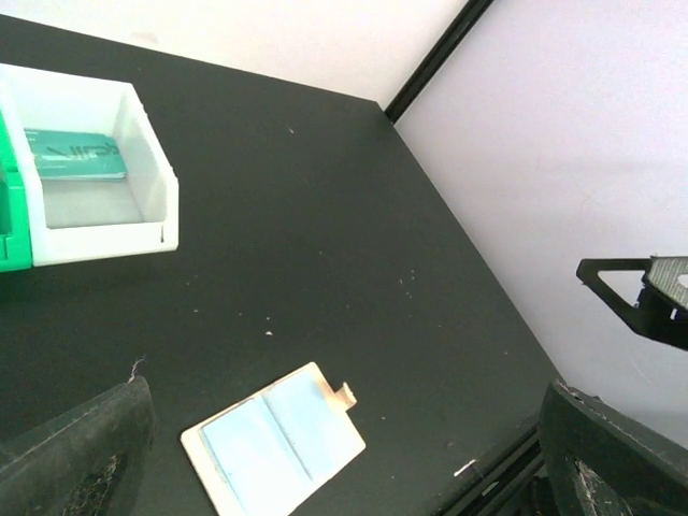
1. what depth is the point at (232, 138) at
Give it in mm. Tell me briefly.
Measured from the camera, the point at (232, 138) is 605 mm away.
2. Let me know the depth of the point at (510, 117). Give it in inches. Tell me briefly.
The point at (510, 117) lies at roughly 31.9 in from the camera.
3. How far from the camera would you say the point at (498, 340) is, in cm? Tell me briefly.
In this image, the depth of the point at (498, 340) is roughly 67.2 cm.
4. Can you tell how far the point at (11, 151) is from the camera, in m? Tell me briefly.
The distance from the camera to the point at (11, 151) is 0.323 m.
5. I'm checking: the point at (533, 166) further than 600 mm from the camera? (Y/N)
Y
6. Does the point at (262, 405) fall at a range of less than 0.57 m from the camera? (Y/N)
Y
